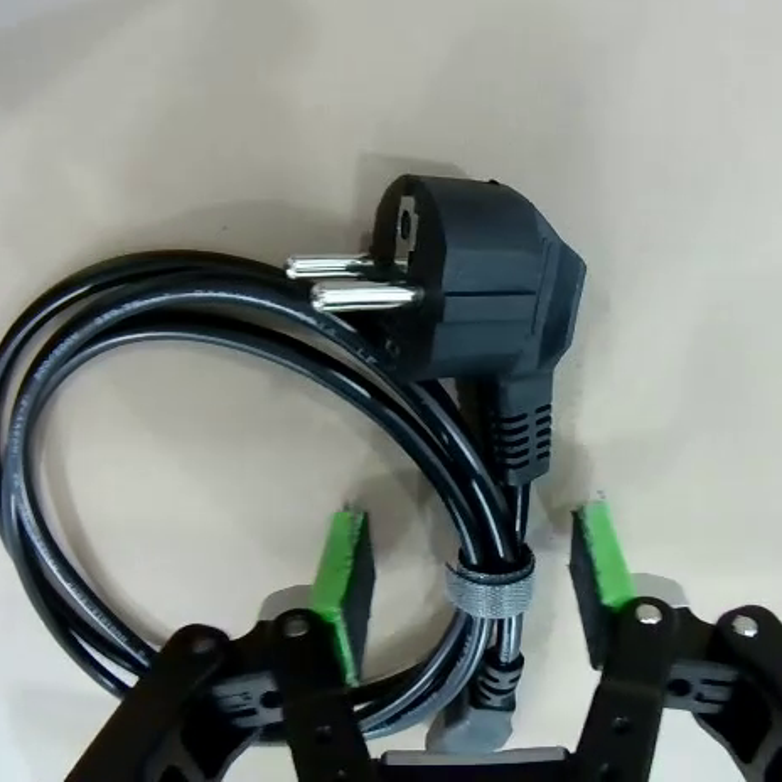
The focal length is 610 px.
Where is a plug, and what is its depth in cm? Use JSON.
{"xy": [469, 283], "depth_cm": 9.6}
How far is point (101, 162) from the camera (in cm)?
11.2
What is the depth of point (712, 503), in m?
0.160
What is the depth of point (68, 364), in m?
0.124
